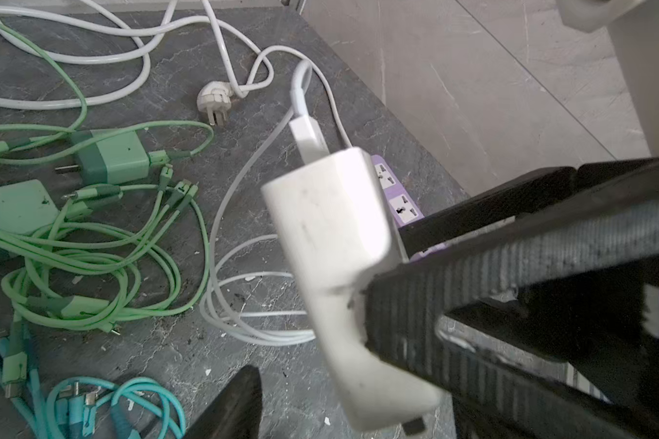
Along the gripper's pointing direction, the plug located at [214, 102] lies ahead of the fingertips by 30.3 cm.
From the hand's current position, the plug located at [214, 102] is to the left.
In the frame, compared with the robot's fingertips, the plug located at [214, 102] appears higher.
